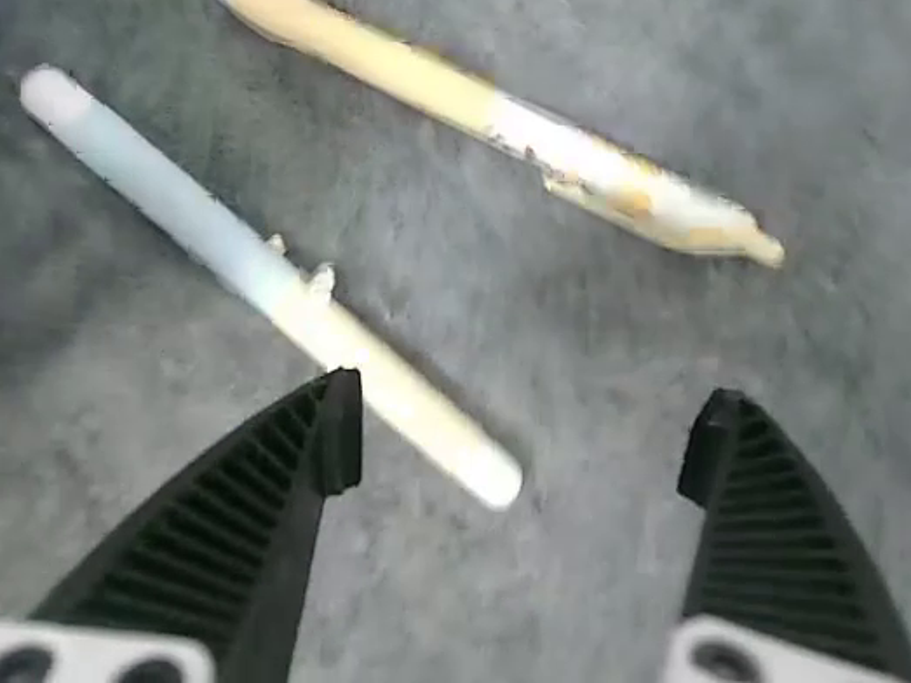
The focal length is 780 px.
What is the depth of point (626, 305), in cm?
19.4
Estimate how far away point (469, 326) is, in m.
0.192
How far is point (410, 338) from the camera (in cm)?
19.1
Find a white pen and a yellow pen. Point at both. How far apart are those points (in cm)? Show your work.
White pen: at (255, 274), depth ≈ 18.5 cm
Yellow pen: at (499, 115), depth ≈ 18.7 cm
Difference in the image plane ≈ 6.9 cm
Depth difference = 18.7 - 18.5 = 0.2 cm
Total distance = √(difference in the image plane² + depth difference²) = √(6.9² + 0.2²) = 6.9 cm
